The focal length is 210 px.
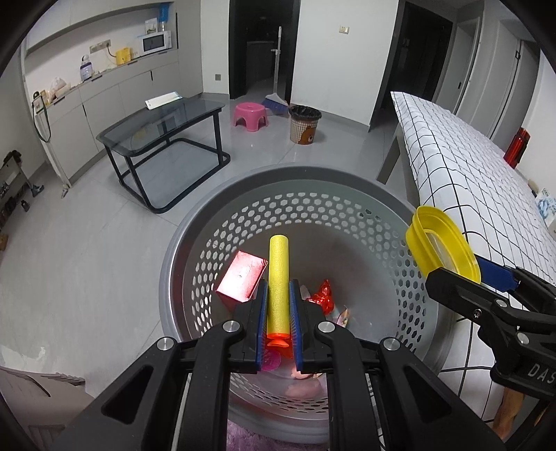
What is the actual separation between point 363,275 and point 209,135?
1793mm

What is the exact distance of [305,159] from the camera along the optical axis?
1513mm

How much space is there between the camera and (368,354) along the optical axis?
6.6 centimetres

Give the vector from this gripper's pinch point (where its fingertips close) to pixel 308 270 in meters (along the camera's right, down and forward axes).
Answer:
(0.047, 0.026, 0.204)

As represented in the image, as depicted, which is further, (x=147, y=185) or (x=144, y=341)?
(x=147, y=185)

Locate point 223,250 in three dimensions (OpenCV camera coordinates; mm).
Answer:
(-61, 21, 233)

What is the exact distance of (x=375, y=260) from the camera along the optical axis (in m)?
0.262

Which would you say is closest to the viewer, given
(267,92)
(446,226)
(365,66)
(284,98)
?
(446,226)

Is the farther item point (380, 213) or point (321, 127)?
point (321, 127)

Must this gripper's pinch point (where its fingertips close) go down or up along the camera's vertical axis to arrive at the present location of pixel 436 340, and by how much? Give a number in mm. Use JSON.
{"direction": "down", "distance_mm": 58}

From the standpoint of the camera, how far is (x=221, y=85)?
2.218m

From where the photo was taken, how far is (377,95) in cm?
166.3

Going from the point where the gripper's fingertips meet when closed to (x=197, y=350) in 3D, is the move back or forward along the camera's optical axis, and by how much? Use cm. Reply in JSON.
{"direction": "back", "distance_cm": 6.2}

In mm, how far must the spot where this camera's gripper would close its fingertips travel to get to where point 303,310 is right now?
42

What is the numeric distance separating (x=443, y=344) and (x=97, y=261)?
139.0 centimetres

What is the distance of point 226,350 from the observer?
67 mm

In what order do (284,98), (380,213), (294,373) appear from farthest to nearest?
(284,98) > (294,373) > (380,213)

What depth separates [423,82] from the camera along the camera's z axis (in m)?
2.156

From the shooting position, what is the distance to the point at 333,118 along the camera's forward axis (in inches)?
80.61

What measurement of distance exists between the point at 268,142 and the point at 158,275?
50.79 inches

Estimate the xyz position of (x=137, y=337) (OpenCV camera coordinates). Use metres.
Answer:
(-0.619, 0.465, 0.697)

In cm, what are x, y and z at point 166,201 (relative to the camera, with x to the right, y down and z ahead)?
(-68.4, -18.7, 116.4)

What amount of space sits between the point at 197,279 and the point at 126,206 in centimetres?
132.0

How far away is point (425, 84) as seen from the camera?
215.9 centimetres

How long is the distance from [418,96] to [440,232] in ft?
12.447

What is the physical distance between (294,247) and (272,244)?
0.170 metres
